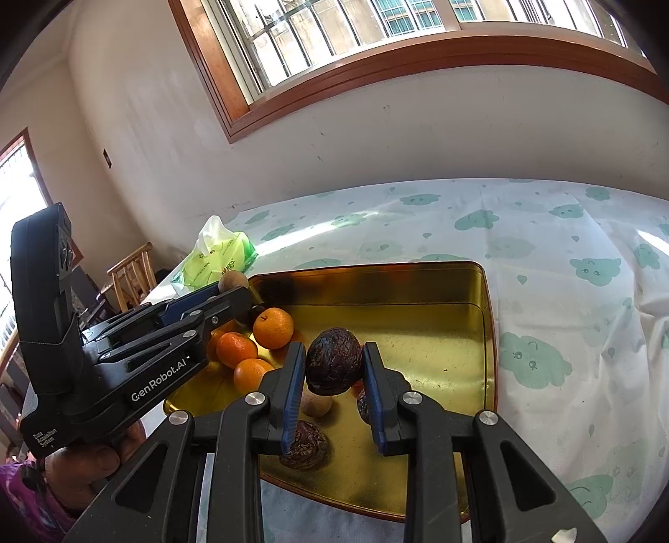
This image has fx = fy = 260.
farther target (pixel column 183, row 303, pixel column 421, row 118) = pixel column 421, row 118
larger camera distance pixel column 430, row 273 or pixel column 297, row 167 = pixel column 297, row 167
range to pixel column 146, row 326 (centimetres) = 14.7
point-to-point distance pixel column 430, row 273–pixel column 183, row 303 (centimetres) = 19.1
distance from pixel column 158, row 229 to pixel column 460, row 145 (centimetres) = 213.5
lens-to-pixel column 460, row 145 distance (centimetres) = 44.7
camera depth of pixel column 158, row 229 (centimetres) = 172.0
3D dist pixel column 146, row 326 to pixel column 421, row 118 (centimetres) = 59.4
